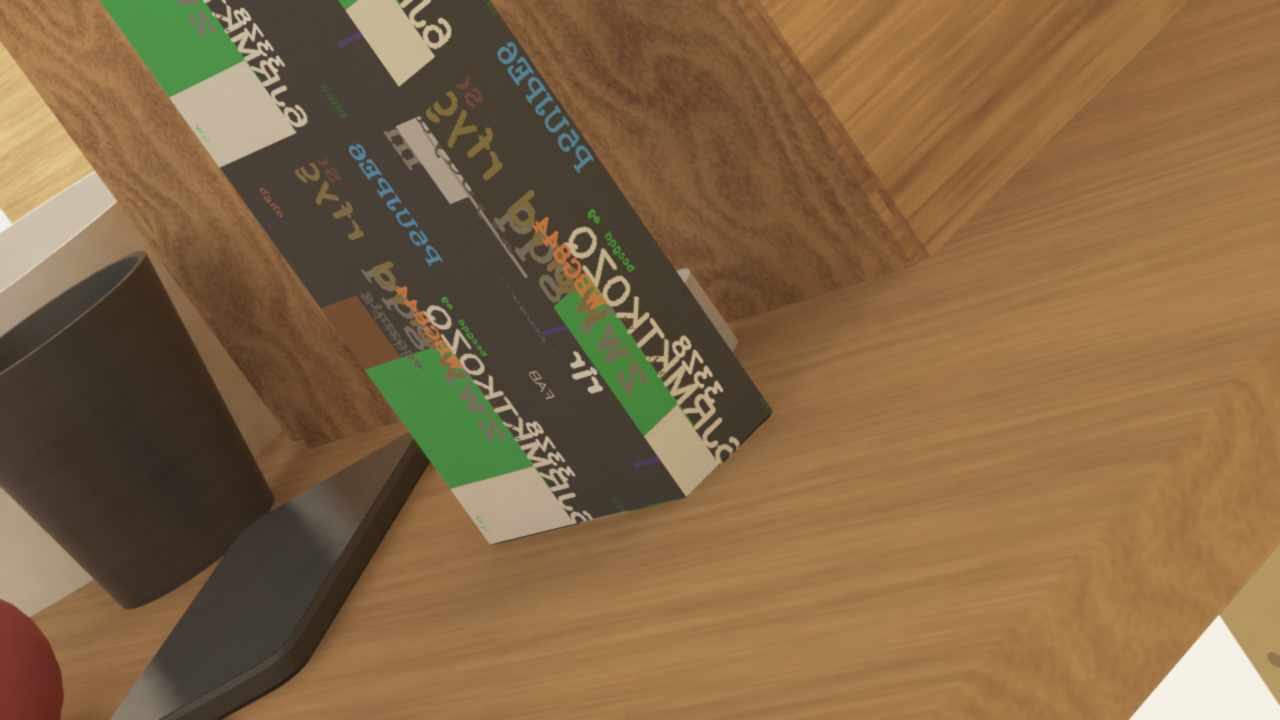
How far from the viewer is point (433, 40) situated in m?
0.85

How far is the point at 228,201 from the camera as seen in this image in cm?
111.7

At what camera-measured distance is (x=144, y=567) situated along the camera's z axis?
1.11 metres

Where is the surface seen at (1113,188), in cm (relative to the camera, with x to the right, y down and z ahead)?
(11.3, -4.1, 87.5)

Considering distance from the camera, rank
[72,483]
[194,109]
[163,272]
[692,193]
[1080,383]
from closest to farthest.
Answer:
[1080,383] → [194,109] → [692,193] → [72,483] → [163,272]

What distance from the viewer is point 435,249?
0.87 m

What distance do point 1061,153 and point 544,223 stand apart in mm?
152

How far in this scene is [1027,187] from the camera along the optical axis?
92.4 centimetres

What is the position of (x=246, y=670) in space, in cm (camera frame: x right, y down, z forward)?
(-10.1, 8.0, 94.2)

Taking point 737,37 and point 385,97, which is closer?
point 385,97

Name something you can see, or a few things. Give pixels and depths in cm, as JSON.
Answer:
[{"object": "phone", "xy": [276, 592], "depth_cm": 99.6}]

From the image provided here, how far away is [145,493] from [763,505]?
33.2 cm

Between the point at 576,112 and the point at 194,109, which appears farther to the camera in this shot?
the point at 576,112

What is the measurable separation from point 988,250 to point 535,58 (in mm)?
147

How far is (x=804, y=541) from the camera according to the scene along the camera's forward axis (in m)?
0.78

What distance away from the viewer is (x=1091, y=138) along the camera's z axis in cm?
92.7

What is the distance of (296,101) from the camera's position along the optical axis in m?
0.87

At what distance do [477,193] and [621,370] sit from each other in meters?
0.06
